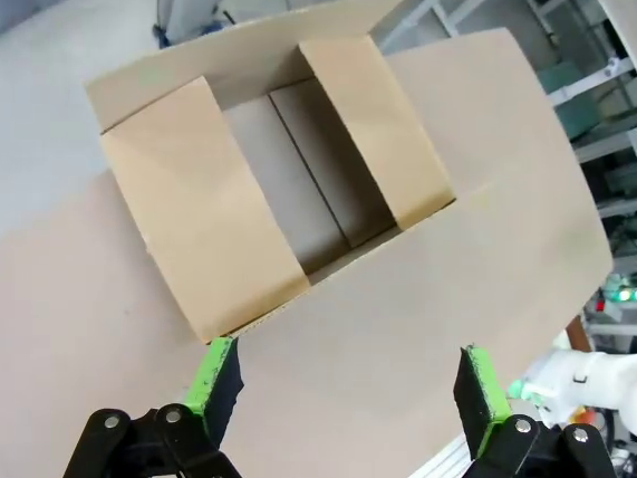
If I'm looking through this camera, how far away is pixel <123, 34>, in mm?
1276
farther from camera: pixel <330, 213> than pixel <582, 30>? (Y/N)
N.
From where the camera is, is pixel <146, 31> the more distant one compared to pixel <450, 40>? (Y/N)
Y.
Camera distance of pixel <478, 210>, in mm?
632
